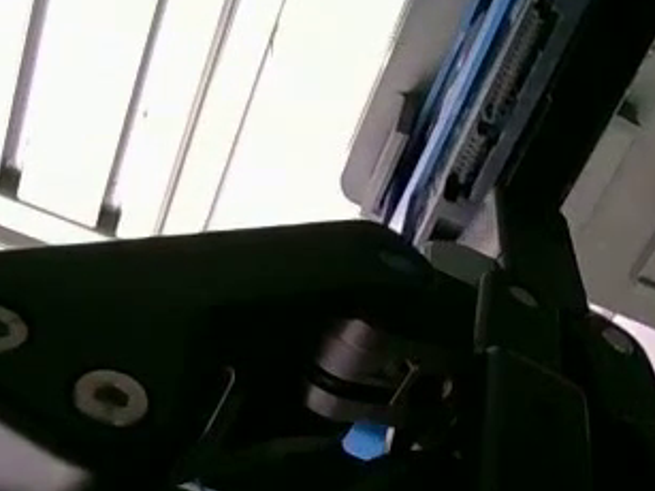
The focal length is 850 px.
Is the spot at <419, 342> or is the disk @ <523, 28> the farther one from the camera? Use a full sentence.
Given the spot at <419, 342> and the disk @ <523, 28>, the farther one from the lens is the disk @ <523, 28>.
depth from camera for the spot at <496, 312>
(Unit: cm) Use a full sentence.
Seen from the camera, the spot at <496, 312> lies at a depth of 11.4 centimeters.
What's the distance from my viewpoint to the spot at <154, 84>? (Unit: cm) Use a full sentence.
Seen from the camera, the spot at <154, 84> lies at a depth of 32.3 centimeters.
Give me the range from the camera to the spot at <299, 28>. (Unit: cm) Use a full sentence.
The spot at <299, 28> appears at a camera distance of 30.5 centimeters.
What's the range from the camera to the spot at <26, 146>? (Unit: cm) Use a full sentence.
The camera is separated from the spot at <26, 146> by 34.3 centimeters.
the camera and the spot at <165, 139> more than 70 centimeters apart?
no
